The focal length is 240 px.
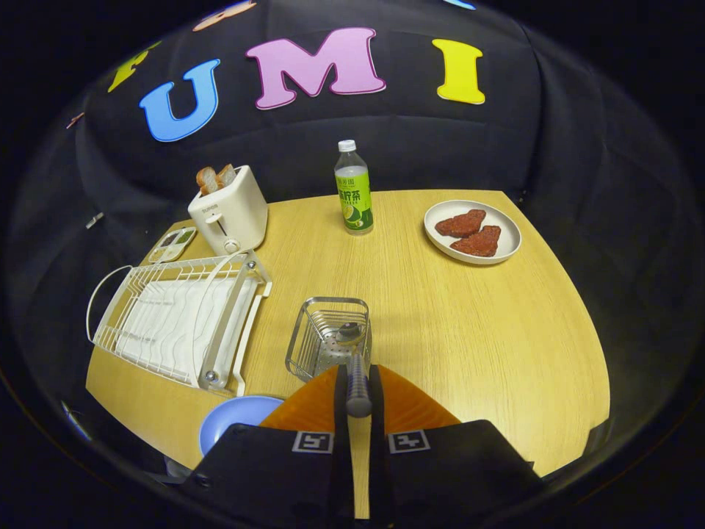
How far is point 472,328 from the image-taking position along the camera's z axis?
284 millimetres

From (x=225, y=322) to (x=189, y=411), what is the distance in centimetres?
18.8

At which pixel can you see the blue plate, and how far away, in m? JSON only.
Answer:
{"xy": [233, 419], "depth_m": 0.211}

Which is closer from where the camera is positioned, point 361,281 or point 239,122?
point 361,281

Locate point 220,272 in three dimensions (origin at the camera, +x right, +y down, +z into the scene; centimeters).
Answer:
(-25.8, 1.6, 42.1)

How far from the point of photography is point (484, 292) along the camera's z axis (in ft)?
1.068

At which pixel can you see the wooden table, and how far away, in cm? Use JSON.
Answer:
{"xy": [472, 330], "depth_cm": 28.2}

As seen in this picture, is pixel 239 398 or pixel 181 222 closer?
pixel 239 398

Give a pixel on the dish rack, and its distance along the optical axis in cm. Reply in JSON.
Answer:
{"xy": [178, 323], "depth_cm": 34.7}

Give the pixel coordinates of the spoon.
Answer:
(355, 366)

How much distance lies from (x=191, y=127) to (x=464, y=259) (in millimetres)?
833

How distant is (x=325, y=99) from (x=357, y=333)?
0.638 metres

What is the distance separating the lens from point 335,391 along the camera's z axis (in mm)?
103

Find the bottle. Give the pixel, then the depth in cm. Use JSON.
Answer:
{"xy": [353, 189], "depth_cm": 40.6}

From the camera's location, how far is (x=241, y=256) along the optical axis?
1.151 ft

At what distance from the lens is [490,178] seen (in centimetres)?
67.0

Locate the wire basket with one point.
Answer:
[330,338]

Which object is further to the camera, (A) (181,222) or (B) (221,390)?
(A) (181,222)

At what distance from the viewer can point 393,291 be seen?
35.6cm

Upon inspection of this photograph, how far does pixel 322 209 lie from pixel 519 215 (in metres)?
0.486

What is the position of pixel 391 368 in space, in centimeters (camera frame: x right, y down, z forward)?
(4.6, 14.3, 26.2)

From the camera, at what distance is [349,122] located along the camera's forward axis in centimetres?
54.6

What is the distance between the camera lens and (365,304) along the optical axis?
9.27 inches
